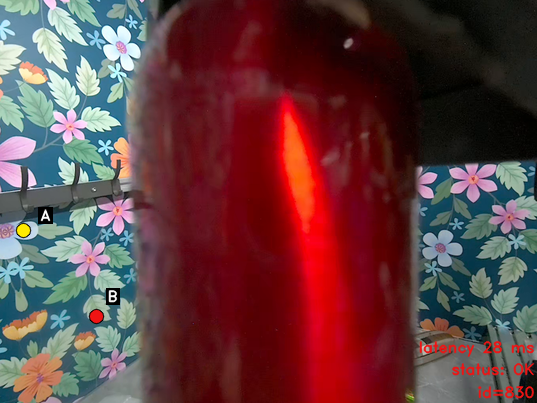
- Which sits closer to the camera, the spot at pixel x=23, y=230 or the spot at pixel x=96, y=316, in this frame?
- the spot at pixel x=23, y=230
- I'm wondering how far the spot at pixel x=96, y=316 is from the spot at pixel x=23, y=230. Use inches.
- approx. 8.8 inches
